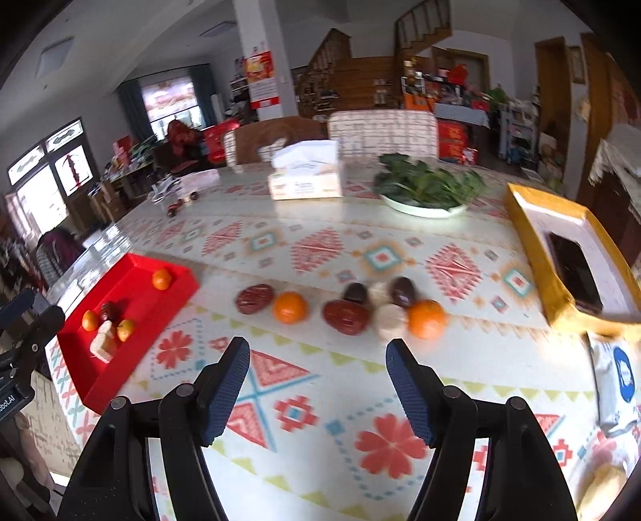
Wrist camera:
For this image, determine the depth of the spot at column 247, row 234. A rough figure will do. Answer in a sentence.

The spot at column 247, row 234 sits 403 millimeters from the camera.

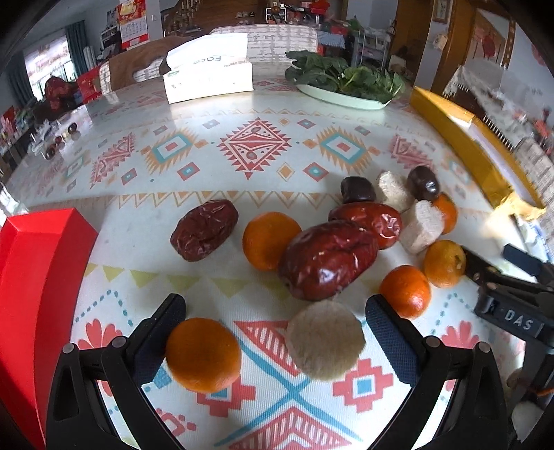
For this image, determine the depth of the spot at column 431, row 254. A rough figure will do. Answer in a sentence.

The spot at column 431, row 254 sits 112 millimeters from the camera.

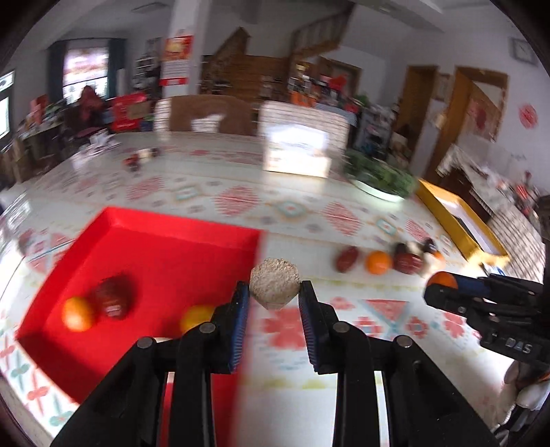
For this image, determine the depth of the spot at column 246, row 360. A rough figure will do. Answer in a sentence.

The spot at column 246, row 360 sits 158 millimeters from the camera.

